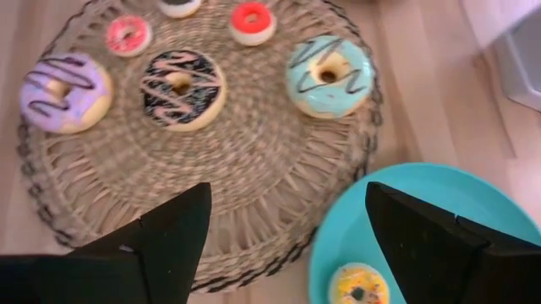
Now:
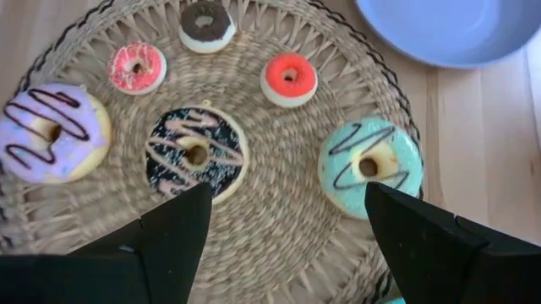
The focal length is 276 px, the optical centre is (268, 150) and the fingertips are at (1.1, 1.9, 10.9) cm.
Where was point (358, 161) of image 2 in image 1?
[317, 71]
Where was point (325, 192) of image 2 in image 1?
[295, 104]
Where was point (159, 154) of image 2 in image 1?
[151, 88]
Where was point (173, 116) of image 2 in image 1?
[160, 59]
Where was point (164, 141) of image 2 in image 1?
[154, 78]
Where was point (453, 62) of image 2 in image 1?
out of view
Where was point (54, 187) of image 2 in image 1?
[70, 140]
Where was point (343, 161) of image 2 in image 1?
[302, 70]
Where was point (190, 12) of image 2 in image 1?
out of view
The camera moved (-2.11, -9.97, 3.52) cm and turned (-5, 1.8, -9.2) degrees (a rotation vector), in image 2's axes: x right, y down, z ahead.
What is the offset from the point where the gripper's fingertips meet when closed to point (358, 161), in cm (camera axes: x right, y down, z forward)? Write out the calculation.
Match in image 1: (317, 71)
Lens distortion: small
Corrected for the turn = (317, 71) rotated by (5, -1.8, 9.2) degrees = (324, 53)
Parallax in y = 53 − 161 = -108 px
Pixels from centre = 53 − 150 = -97 px
Depth = (focal length × move down − pixels from centre × move ahead) ÷ parallax = (276 × (-9.97) − (-97) × 3.52) ÷ (-108) = (-2751.72 − (-341.44)) ÷ (-108) = -2410.28 ÷ (-108) = 22.3 cm
Right of the camera = (x − centre x) × depth ÷ focal length = (358 − 268) × 22.3 ÷ 276 = 7.3 cm
Down from the camera = (y − centre y) × depth ÷ focal length = (161 − 150) × 22.3 ÷ 276 = 0.9 cm
From the fingertips = (right, down, depth) − fingertips = (7.3, 0.9, 22.3) − (1.1, 1.9, 10.9) = (6.2, -1.0, 11.4) cm
If I closed now, would that point be between the fingertips? no
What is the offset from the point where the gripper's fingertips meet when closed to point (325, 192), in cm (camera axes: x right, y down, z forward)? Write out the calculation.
Match in image 1: (295, 104)
Lens distortion: small
Corrected for the turn = (295, 104) rotated by (5, -1.8, 9.2) degrees = (296, 83)
Parallax in y = 83 − 192 = -109 px
Pixels from centre = 83 − 150 = -67 px
Depth = (focal length × move down − pixels from centre × move ahead) ÷ parallax = (276 × (-9.97) − (-67) × 3.52) ÷ (-109) = (-2751.72 − (-235.84)) ÷ (-109) = -2515.88 ÷ (-109) = 23.1 cm
Right of the camera = (x − centre x) × depth ÷ focal length = (325 − 268) × 23.1 ÷ 276 = 4.8 cm
Down from the camera = (y − centre y) × depth ÷ focal length = (192 − 150) × 23.1 ÷ 276 = 3.5 cm
From the fingertips = (right, down, depth) − fingertips = (4.8, 3.5, 23.1) − (1.1, 1.9, 10.9) = (3.7, 1.6, 12.2) cm
If I closed now, would that point be between the fingertips? no
